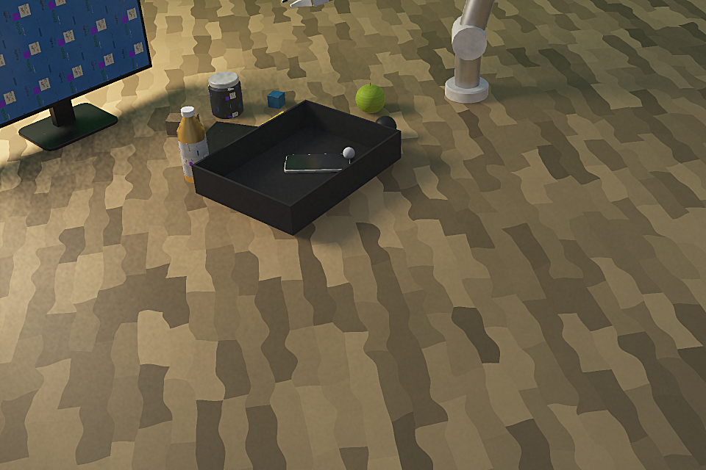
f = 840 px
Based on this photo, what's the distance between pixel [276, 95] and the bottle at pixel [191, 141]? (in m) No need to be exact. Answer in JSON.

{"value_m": 0.4}

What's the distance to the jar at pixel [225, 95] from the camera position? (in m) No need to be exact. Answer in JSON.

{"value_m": 2.2}

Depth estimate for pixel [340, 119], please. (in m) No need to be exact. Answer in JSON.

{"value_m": 2.1}

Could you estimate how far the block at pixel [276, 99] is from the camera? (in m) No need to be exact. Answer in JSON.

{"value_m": 2.3}

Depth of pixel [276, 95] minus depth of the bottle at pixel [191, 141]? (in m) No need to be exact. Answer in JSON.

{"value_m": 0.4}

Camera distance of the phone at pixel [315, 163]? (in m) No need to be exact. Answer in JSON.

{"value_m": 2.0}

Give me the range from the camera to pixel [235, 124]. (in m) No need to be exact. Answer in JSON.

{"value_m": 2.2}

